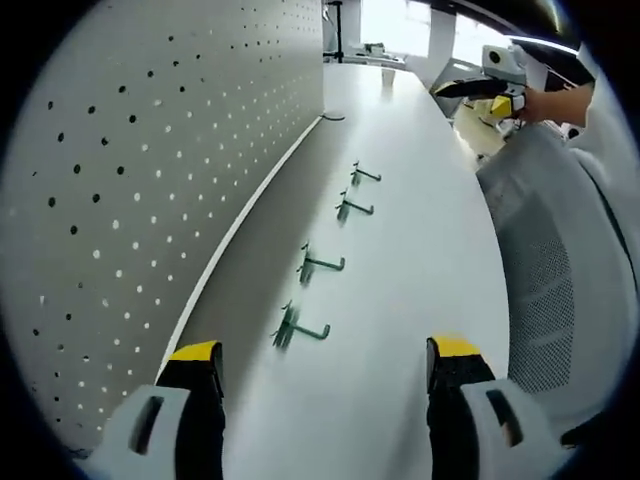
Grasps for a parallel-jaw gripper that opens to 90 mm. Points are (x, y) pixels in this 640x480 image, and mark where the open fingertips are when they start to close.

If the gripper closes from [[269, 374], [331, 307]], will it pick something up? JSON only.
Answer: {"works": false, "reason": "misses"}

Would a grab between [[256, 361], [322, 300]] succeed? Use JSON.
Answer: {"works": false, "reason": "slips"}

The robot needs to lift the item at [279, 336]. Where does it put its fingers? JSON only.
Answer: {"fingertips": [[264, 315], [305, 332]]}

